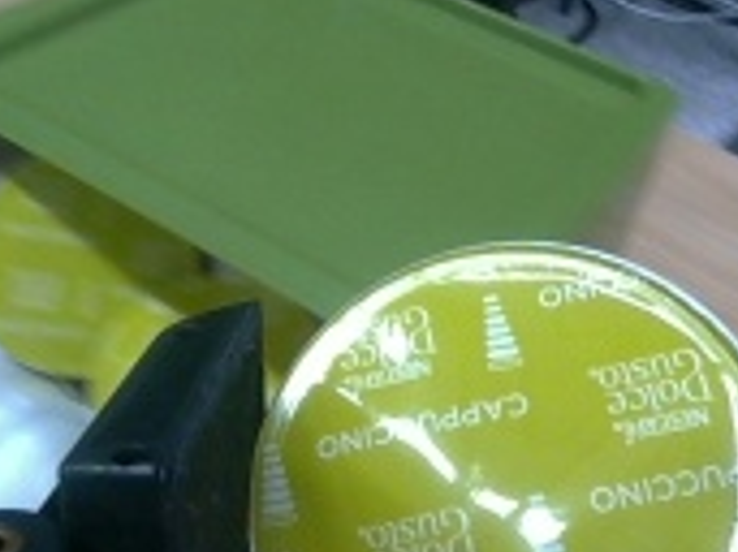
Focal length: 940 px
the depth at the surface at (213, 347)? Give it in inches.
It's 3.4 in away.

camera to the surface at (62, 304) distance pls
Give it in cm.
It's 22.0 cm away.

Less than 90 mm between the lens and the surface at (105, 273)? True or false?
false

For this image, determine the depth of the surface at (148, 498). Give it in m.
It's 0.066 m away.

